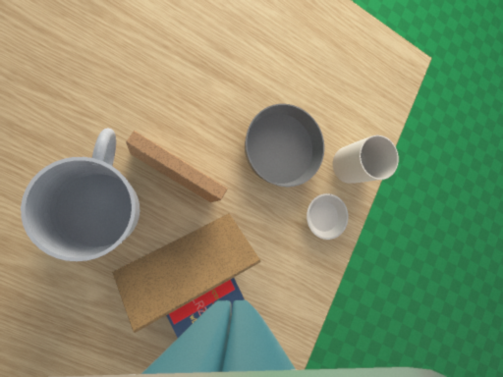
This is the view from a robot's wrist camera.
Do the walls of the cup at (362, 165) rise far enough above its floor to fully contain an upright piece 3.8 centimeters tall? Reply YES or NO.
YES
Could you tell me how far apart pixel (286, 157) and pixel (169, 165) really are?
16.4 centimeters
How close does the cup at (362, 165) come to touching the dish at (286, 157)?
2.5 centimeters
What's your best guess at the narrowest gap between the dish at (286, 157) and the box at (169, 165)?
4.9 centimeters
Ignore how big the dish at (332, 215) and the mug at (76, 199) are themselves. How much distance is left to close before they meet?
20.1 centimeters
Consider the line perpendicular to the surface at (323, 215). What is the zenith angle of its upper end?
0°
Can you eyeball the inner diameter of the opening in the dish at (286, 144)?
9.9 centimeters
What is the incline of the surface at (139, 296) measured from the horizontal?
39°
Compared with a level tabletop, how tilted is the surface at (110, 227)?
0°
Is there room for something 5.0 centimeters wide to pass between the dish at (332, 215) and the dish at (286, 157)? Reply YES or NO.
NO
